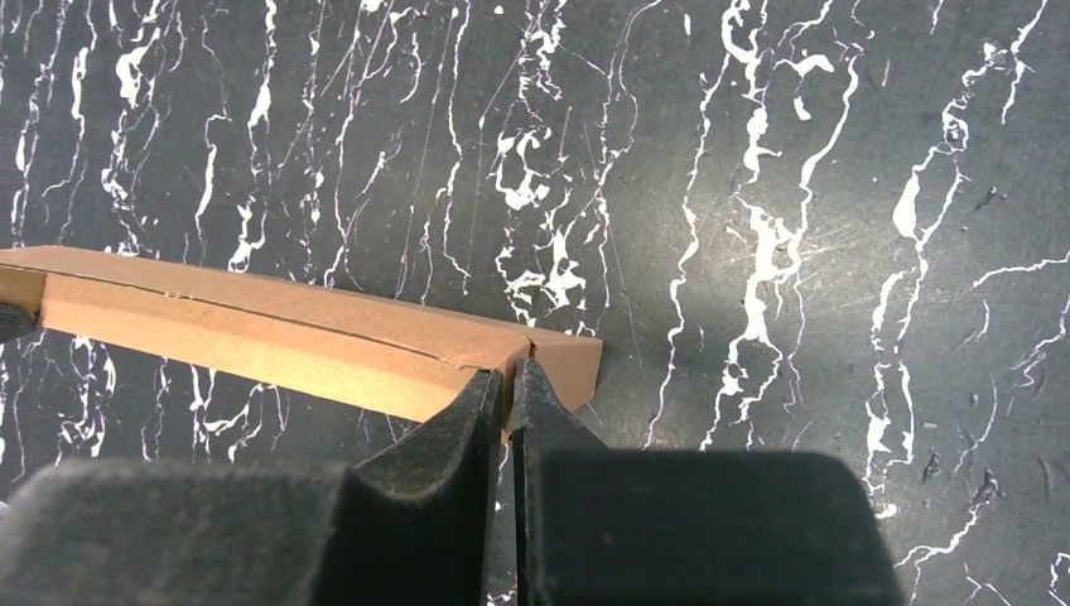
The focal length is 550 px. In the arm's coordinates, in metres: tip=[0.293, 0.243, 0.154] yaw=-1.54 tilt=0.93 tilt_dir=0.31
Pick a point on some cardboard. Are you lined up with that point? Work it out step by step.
Cardboard: pixel (380, 354)
Spot straight below the gripper: (613, 345)
Gap right in the image ≈ -0.041 m
Gap up in the image ≈ 0.004 m
Image right, in the arm's axes = (cos(yaw), sin(yaw)) = (cos(-1.54), sin(-1.54)) = (0.031, -1.000)
Image up, in the arm's axes = (-sin(yaw), cos(yaw)) = (1.000, 0.031)
Move = gap right × image right + gap up × image up = -0.041 × (0.031, -1.000) + 0.004 × (1.000, 0.031) = (0.003, 0.041) m
Goal = tip + move = (0.293, 0.243) + (0.003, 0.041) = (0.296, 0.284) m
Length of the move = √(0.003² + 0.041²) = 0.041 m
Lined up (within 0.02 m)? 0.041 ≥ 0.02, so no
